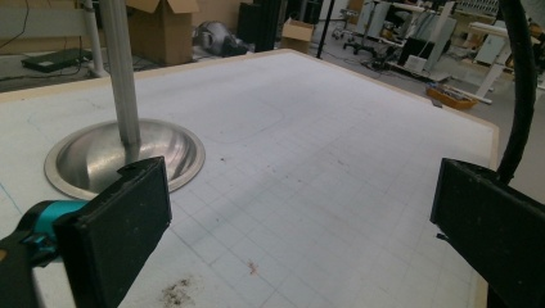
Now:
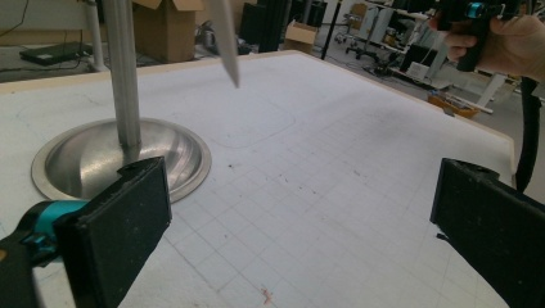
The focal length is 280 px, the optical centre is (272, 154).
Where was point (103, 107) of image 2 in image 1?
[105, 110]
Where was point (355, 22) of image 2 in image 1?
[352, 17]
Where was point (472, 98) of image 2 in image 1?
[470, 89]
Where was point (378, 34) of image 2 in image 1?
[375, 28]
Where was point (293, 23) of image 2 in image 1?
[289, 21]
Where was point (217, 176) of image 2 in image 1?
[211, 168]
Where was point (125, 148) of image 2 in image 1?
[126, 145]
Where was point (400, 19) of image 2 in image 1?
[397, 12]
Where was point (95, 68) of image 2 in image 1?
[96, 73]
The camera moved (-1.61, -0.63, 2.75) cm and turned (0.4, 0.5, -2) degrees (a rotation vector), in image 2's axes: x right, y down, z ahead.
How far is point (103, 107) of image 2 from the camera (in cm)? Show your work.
Same point in image 1: (105, 110)
Lens distortion: small
With the camera's turn undone = (105, 110) rotated by (-0.4, -0.5, 2) degrees = (103, 106)
Disparity in y = 106 - 107 = -1 px, too small to triangulate
Depth ≈ 33.7 cm
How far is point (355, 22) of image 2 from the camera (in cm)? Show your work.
Same point in image 1: (352, 17)
Lens distortion: small
With the camera's turn undone = (352, 17) rotated by (-0.4, -0.5, 2) degrees = (354, 23)
Disparity in x = 354 - 355 = -1 px, too small to triangulate
Depth ≈ 397.0 cm
